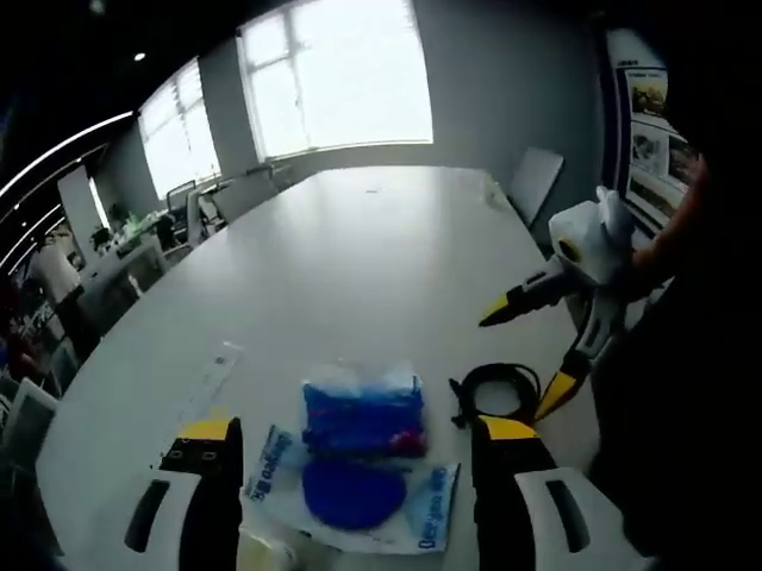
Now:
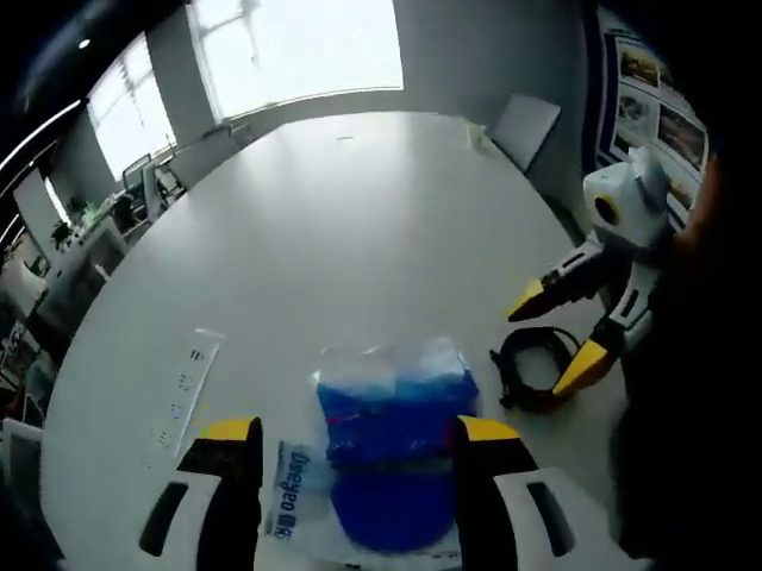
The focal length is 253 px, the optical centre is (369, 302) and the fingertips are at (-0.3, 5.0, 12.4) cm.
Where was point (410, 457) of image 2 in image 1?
[366, 450]
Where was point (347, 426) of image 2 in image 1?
[323, 418]
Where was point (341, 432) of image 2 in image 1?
[317, 423]
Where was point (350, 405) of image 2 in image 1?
[327, 403]
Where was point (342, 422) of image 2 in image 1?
[320, 415]
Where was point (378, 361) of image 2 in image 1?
[347, 369]
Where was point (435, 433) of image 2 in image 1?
[386, 432]
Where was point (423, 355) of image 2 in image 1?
[386, 371]
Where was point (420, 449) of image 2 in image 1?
[374, 443]
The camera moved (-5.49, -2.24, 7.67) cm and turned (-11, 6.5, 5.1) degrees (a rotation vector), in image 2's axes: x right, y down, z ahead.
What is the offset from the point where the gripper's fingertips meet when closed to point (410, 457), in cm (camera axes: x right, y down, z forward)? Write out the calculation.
In image 1: (366, 450)
Lens distortion: large, but it has little effect on this depth
Without the rotation = (366, 450) rotated by (11, -6.5, -5.1) degrees = (349, 392)
Disparity in y = 392 - 457 = -65 px
Pixels from centre = 392 - 302 = 90 px
Depth = (focal length * move down - pixels from centre * move ahead) / disparity = (253 * (-2.24) - 90 * 7.67) / (-65) = (-566.72 - 690.3) / (-65) = -1257.02 / (-65) = 19.3 cm
Right of the camera: about 3.7 cm
Down from the camera: about 13.8 cm
Offset = (right, down, depth) - fingertips = (3.7, 13.8, 19.3) - (-0.3, 5.0, 12.4) = (4.0, 8.8, 6.9) cm
If I closed now, would that point be between the fingertips? no
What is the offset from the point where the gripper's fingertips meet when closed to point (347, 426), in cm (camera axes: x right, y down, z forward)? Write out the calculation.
In image 1: (323, 418)
Lens distortion: small
Without the rotation = (323, 418) rotated by (11, -6.5, -5.1) degrees = (305, 370)
Disparity in y = 370 - 426 = -56 px
Pixels from centre = 370 - 302 = 68 px
Depth = (focal length * move down - pixels from centre * move ahead) / disparity = (253 * (-2.24) - 68 * 7.67) / (-56) = (-566.72 - 521.56) / (-56) = -1088.28 / (-56) = 19.4 cm
Right of the camera: about -1.9 cm
Down from the camera: about 10.4 cm
Offset = (right, down, depth) - fingertips = (-1.9, 10.4, 19.4) - (-0.3, 5.0, 12.4) = (-1.6, 5.4, 7.0) cm
If I closed now, would that point be between the fingertips? no
